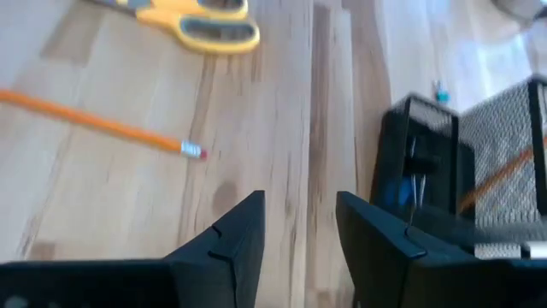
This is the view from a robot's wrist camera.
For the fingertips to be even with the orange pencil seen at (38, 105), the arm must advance 9.1 cm.
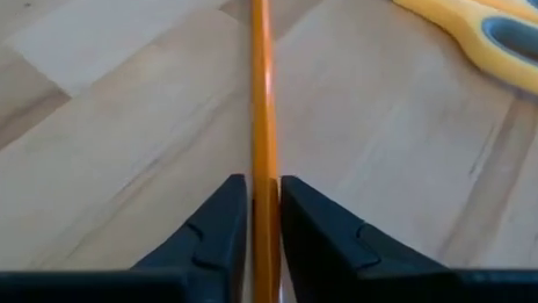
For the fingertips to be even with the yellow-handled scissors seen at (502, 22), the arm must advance 4.4 cm.
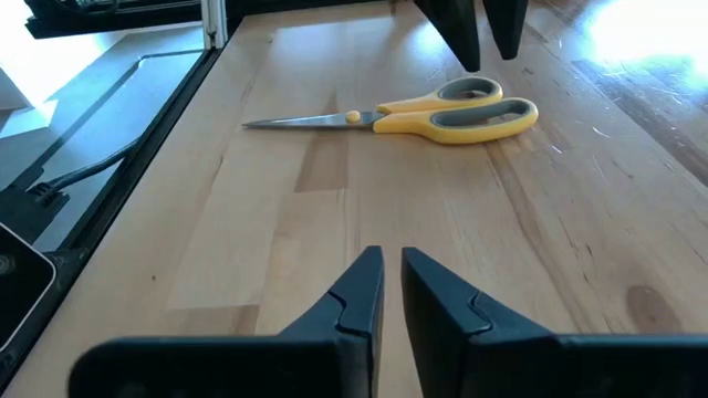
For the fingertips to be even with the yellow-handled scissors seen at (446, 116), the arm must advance 13.9 cm.
